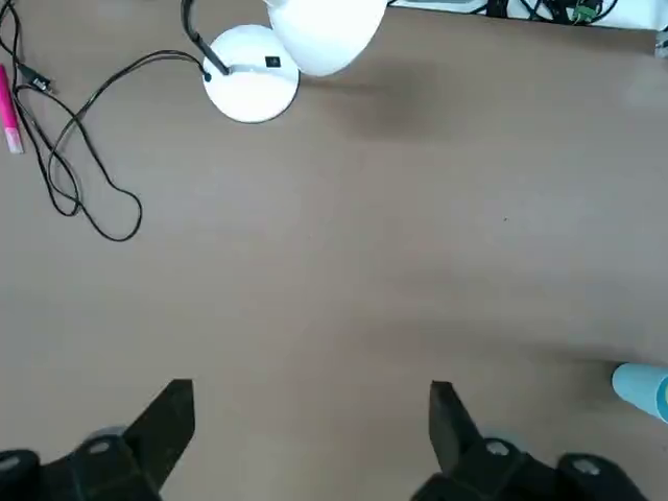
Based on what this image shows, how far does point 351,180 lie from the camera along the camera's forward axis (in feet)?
2.00

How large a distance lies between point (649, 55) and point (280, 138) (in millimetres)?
570

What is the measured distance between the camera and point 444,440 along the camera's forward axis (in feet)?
0.39

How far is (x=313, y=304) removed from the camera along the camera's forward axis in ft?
2.04

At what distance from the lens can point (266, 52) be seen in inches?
22.52

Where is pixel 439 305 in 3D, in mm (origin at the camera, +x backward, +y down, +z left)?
(-625, 76, -161)

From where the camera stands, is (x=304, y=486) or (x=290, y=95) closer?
(x=290, y=95)

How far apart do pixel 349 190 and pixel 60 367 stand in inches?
20.61

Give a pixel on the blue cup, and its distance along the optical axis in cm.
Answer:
(644, 389), 55.2 cm

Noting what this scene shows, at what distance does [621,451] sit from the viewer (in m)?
0.64

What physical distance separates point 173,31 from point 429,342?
60.6cm

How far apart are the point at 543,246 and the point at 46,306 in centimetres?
76.9

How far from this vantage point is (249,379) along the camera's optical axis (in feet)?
2.06

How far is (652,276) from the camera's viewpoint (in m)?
0.63

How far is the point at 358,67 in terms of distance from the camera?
0.60m

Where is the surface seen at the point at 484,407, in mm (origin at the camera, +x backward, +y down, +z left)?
(-636, 239, -235)
